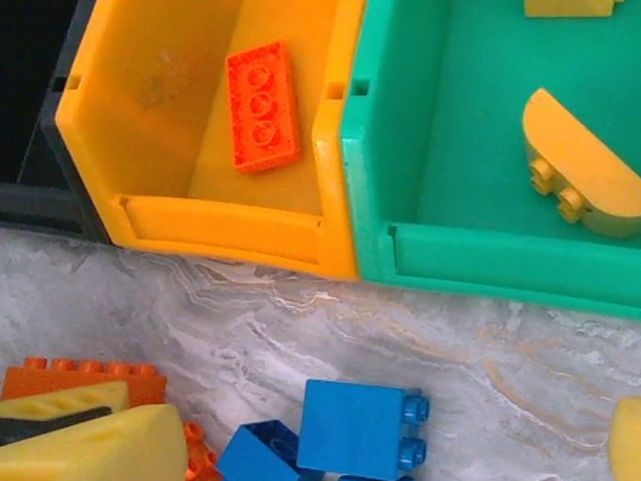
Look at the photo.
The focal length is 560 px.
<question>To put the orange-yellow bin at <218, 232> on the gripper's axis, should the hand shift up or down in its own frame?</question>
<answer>Move the gripper down.</answer>
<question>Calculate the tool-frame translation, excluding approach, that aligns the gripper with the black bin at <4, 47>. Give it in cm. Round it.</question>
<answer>Move the gripper 22 centimetres to the left and 3 centimetres up.</answer>
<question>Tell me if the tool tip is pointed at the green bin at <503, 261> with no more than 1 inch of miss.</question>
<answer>No.</answer>
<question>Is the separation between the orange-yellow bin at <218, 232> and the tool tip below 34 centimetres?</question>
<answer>Yes.</answer>
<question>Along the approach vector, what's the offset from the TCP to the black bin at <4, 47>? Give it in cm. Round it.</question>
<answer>Approximately 25 centimetres.</answer>
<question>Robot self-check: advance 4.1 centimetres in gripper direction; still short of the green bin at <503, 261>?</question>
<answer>Yes.</answer>
